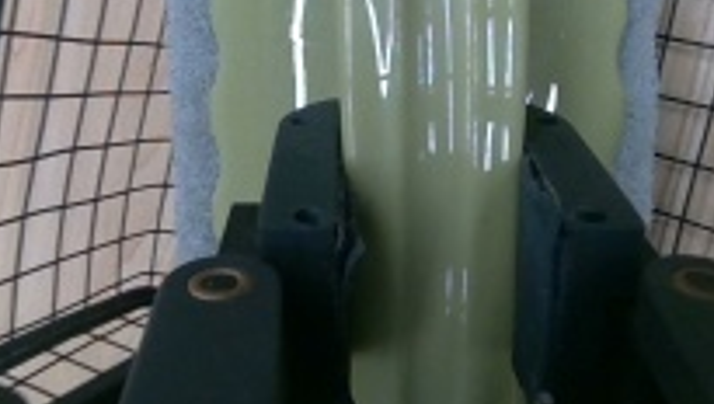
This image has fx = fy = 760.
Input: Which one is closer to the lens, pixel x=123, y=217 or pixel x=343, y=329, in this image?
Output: pixel x=343, y=329
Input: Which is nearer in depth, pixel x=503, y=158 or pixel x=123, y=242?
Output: pixel x=503, y=158
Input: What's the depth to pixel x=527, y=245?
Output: 87 mm
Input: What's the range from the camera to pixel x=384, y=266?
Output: 90 mm
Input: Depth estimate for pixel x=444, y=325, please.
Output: 90 mm
